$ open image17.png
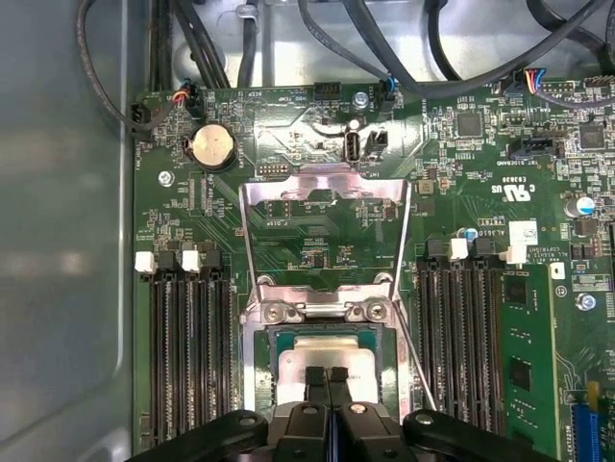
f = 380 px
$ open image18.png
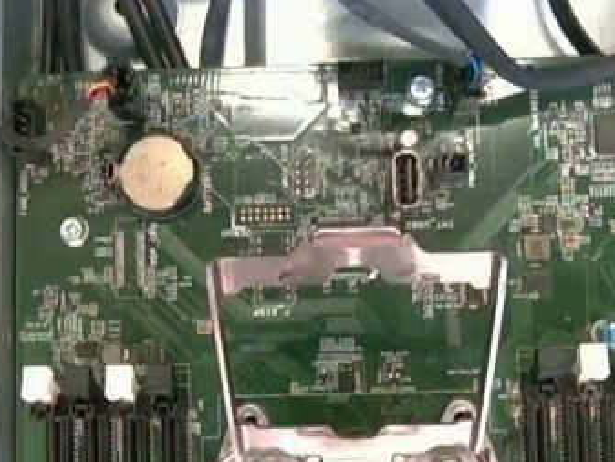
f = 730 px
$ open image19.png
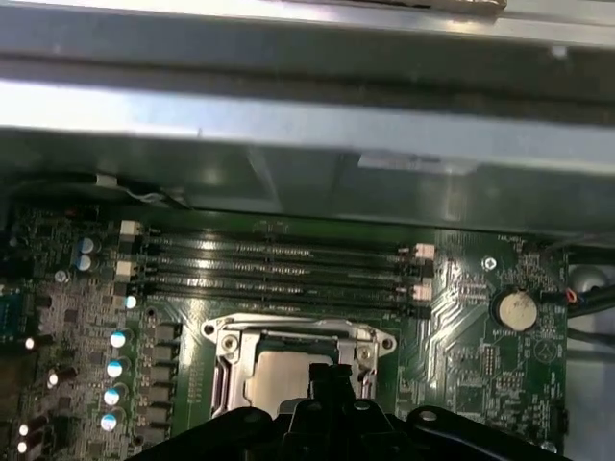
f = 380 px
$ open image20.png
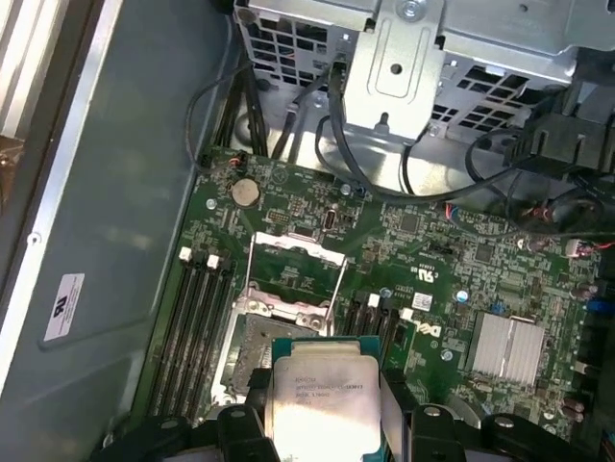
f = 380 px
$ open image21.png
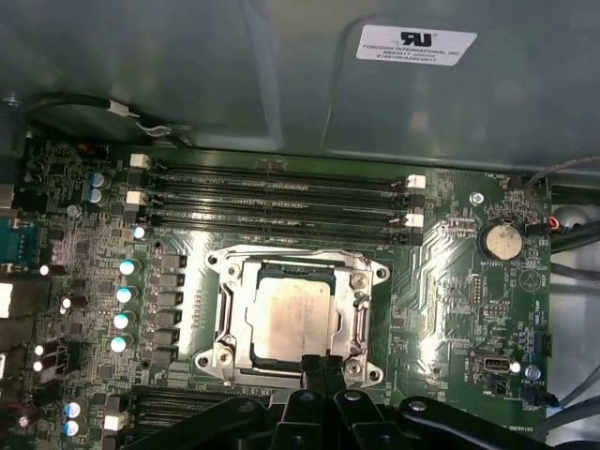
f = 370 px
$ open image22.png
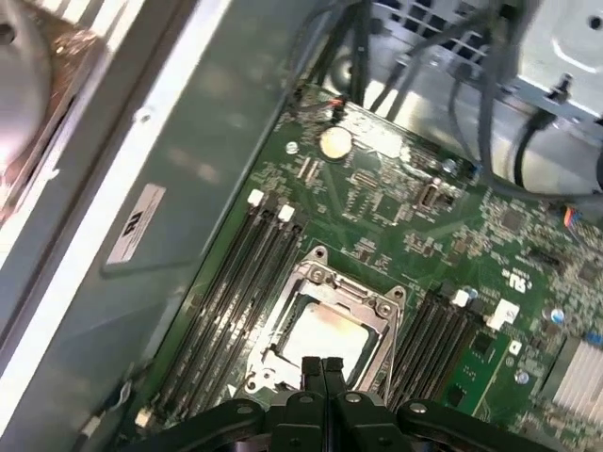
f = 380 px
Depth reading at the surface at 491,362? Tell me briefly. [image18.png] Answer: Looks like 18.4 cm.
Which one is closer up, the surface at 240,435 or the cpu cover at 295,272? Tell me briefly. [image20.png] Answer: I'd say the surface at 240,435.
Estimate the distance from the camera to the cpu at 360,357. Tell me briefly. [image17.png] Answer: Somewhere near 16.5 cm.
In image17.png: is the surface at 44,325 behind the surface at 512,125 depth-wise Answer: No.
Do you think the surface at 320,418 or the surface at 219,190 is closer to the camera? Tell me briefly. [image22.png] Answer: the surface at 320,418
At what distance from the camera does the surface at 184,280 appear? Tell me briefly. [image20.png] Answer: Close to 27.9 cm.
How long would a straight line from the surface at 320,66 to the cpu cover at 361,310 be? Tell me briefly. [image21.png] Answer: ~12.9 cm
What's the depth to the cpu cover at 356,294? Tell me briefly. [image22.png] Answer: The camera is 22.9 cm from the cpu cover at 356,294.
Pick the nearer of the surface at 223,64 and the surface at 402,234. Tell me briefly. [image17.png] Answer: Pretty sure it's the surface at 402,234.
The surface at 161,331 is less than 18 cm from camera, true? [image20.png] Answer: No.
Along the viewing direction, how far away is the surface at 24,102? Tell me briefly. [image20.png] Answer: Estimated at 32.1 cm.
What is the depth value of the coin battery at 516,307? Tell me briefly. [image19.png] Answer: About 19.6 cm from the camera.
